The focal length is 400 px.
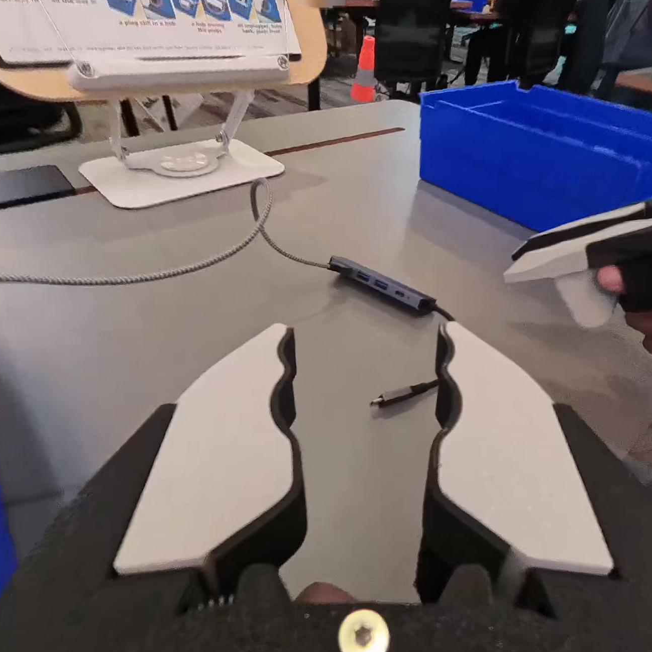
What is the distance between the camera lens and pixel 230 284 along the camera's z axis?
38.1cm

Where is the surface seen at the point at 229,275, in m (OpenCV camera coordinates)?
(-0.085, -0.044, 0.394)

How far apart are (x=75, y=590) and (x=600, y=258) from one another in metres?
0.273

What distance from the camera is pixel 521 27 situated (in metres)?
3.129

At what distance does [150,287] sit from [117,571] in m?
0.347

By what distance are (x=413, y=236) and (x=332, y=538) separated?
33.8 cm

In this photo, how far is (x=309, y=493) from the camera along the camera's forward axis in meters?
0.223

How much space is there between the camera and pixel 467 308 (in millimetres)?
352

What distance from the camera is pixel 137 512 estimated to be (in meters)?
0.070

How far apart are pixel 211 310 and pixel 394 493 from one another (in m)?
0.215

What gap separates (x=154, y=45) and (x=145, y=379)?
33.6cm

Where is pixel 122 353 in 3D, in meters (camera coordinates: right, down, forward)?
(-0.145, 0.023, 0.314)

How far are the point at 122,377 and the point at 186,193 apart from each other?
11.65 inches

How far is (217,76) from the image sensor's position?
0.450 meters

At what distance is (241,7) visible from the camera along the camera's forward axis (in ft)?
1.529

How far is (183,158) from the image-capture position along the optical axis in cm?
58.1

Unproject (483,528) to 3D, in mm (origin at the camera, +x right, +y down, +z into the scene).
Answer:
(26, 33, 61)

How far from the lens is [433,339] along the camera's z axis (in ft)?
1.048
